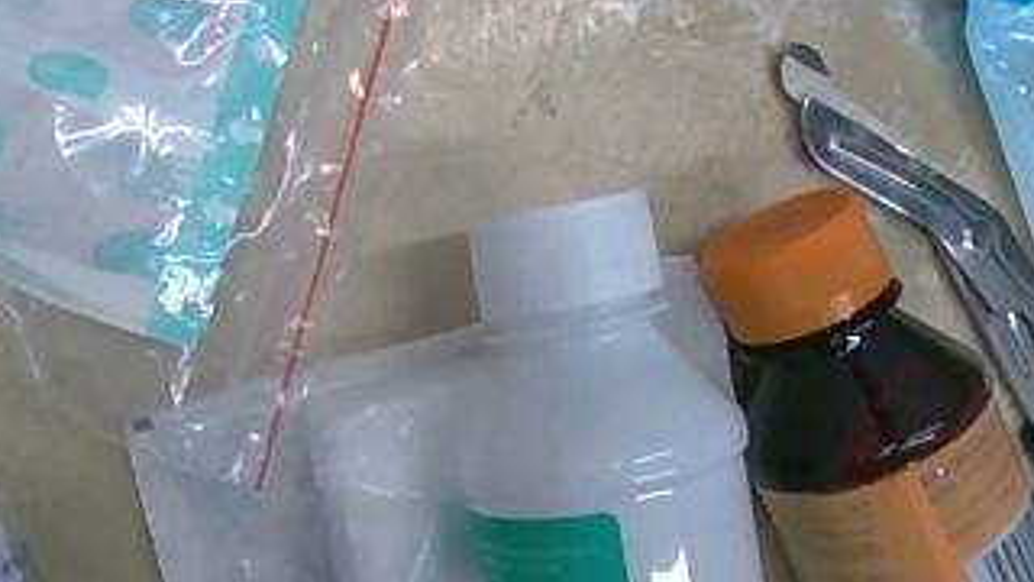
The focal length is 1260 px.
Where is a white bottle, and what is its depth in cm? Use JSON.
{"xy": [605, 454], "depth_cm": 18.4}
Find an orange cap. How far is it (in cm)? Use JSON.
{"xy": [799, 266], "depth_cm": 20.8}
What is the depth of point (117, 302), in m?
0.204
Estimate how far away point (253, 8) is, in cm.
20.5
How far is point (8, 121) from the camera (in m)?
0.192
